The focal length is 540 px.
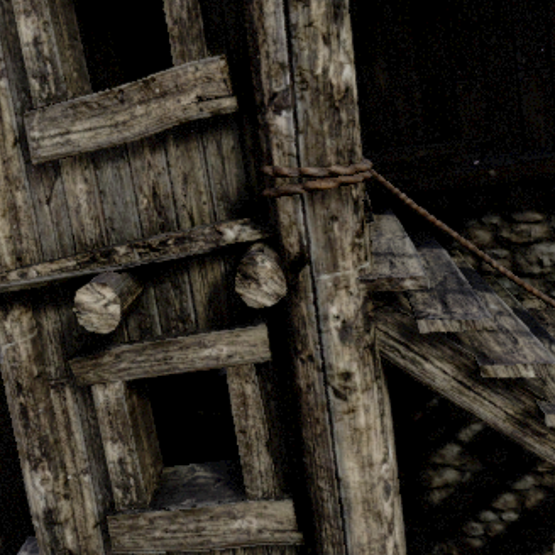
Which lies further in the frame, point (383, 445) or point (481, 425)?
point (481, 425)

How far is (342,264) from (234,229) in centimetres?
65

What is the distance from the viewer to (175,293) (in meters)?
3.45

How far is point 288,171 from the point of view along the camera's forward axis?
2891mm

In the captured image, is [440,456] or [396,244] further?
[440,456]

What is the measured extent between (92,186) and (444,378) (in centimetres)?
238

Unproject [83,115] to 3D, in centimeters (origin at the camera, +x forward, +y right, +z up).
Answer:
(309, -117, 98)

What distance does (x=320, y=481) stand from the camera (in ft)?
11.4

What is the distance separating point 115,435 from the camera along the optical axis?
3.68m

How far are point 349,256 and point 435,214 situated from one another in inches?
94.9

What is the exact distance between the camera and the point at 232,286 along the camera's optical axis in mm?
3428

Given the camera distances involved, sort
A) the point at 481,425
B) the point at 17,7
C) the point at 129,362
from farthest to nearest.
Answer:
1. the point at 481,425
2. the point at 129,362
3. the point at 17,7

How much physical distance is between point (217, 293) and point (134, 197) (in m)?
0.81

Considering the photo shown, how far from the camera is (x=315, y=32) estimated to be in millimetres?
2717

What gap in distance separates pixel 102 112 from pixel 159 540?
296 centimetres

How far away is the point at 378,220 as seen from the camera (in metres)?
4.42

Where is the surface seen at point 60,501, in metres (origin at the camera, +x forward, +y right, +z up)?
(3.86, -1.61, -1.66)

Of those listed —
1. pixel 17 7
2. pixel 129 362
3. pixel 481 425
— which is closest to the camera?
pixel 17 7

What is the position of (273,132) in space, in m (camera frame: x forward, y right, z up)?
(2.93, -0.04, 0.78)

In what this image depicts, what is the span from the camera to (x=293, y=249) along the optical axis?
10.1 feet

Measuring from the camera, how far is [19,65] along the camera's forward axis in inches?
123

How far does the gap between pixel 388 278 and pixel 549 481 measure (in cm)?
385

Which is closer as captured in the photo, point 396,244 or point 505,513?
point 396,244
